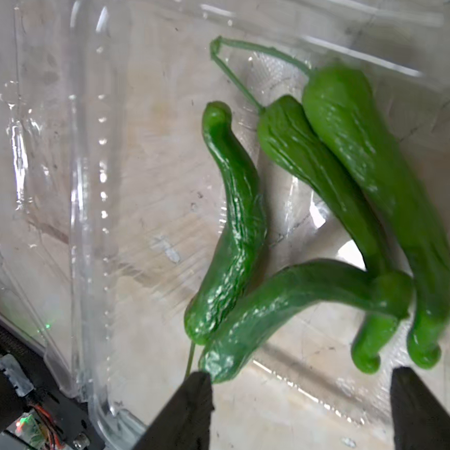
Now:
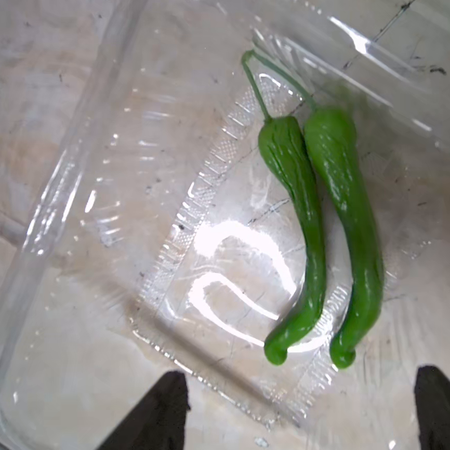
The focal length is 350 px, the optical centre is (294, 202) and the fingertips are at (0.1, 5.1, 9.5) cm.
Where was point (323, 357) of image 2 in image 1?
[402, 355]
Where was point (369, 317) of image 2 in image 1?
[442, 314]
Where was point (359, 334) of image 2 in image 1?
[436, 332]
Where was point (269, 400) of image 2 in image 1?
[352, 398]
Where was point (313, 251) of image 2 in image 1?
[364, 245]
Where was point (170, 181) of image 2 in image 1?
[213, 193]
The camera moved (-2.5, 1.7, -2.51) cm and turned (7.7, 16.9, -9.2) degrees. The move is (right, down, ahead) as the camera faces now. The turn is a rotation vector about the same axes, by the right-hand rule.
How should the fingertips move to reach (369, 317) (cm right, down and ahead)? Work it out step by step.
Same point in image 1: (442, 314)
Lens distortion: small
Without the rotation = (442, 314) rotated by (-7.7, -16.9, 9.2) degrees = (313, 373)
Disparity in x = 313 - 369 = -56 px
Pixels from centre = 313 - 294 = 19 px
Depth = (focal length × move right - pixels from centre × move ahead) / disparity = (350 × (-2.5) - 19 × (-2.51)) / (-56) = (-875 - (-47.69)) / (-56) = -827.31 / (-56) = 14.8 cm
Right of the camera ≈ 3.2 cm
Down from the camera ≈ 4.5 cm
From the fingertips = (right, down, depth) - fingertips = (3.2, 4.5, 14.8) - (0.1, 5.1, 9.5) = (3.1, -0.6, 5.3) cm
If I closed now, would that point be between the fingertips? no
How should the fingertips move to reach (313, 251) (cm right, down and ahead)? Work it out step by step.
Same point in image 1: (364, 245)
Lens distortion: small
Without the rotation = (364, 245) rotated by (-7.7, -16.9, 9.2) degrees = (249, 296)
Disparity in x = 249 - 313 = -64 px
Pixels from centre = 249 - 294 = -45 px
Depth = (focal length × move right - pixels from centre × move ahead) / disparity = (350 × (-2.5) - (-45) × (-2.51)) / (-64) = (-875 - 112.95) / (-64) = -987.95 / (-64) = 15.4 cm
Right of the camera ≈ 0.8 cm
Down from the camera ≈ 2.0 cm
From the fingertips = (right, down, depth) - fingertips = (0.8, 2.0, 15.4) - (0.1, 5.1, 9.5) = (0.7, -3.1, 5.9) cm
If I closed now, would that point be between the fingertips? no
